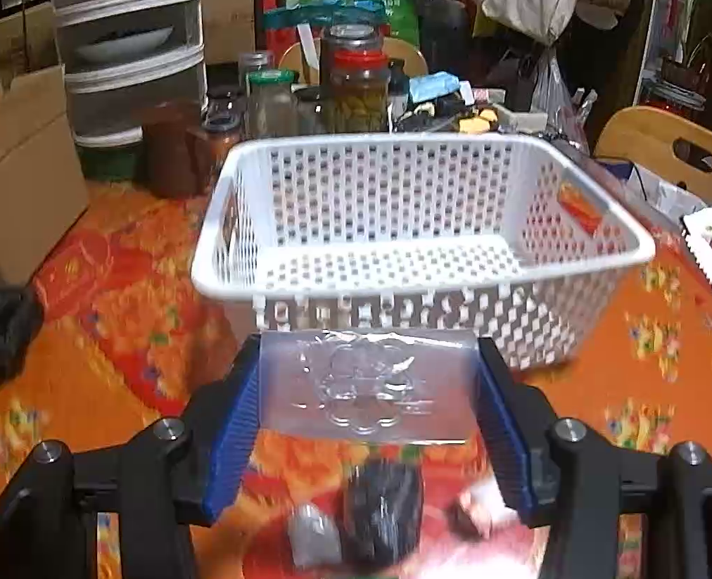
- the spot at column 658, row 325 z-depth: 361 mm
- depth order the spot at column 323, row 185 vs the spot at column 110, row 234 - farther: the spot at column 110, row 234
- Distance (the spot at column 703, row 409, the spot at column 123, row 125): 749 mm
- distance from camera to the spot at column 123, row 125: 511 mm
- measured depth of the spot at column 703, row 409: 280 mm
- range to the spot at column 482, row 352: 105 mm
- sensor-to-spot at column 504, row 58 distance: 940 mm
